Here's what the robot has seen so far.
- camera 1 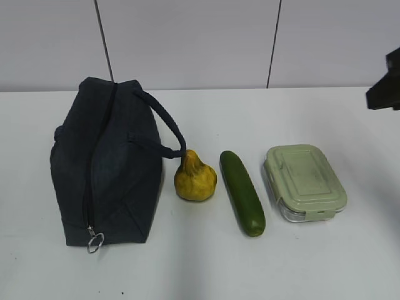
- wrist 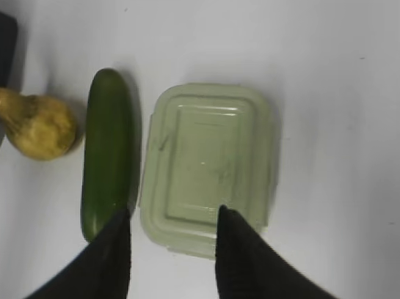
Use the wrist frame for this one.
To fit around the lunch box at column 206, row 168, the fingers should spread 5.0 inches.
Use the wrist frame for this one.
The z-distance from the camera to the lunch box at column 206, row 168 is 11.8 inches.
